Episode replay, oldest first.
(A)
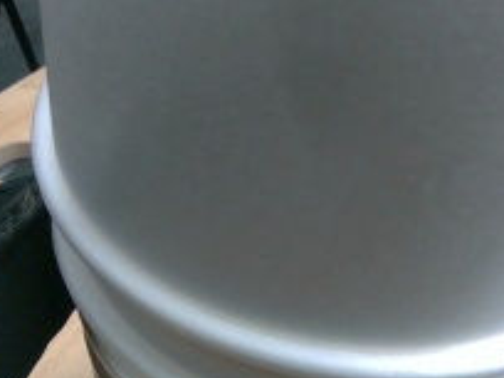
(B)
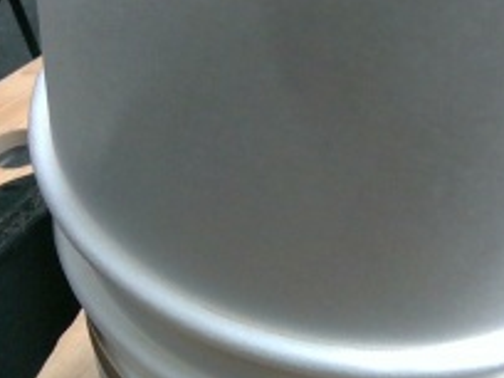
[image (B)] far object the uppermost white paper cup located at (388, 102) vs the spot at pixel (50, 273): The spot at pixel (50, 273).
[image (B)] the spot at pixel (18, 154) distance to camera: 17.4in.
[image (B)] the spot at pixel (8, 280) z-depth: 2.9in.
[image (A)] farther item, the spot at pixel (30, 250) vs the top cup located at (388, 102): The spot at pixel (30, 250).
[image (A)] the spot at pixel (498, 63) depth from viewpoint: 1.3in.
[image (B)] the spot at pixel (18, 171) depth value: 16.9in.
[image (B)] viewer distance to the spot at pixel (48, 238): 3.1in.
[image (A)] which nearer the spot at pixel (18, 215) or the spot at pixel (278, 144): The spot at pixel (278, 144).
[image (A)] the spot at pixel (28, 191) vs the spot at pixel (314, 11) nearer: The spot at pixel (314, 11).
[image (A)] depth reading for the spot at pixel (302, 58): 1.4in.
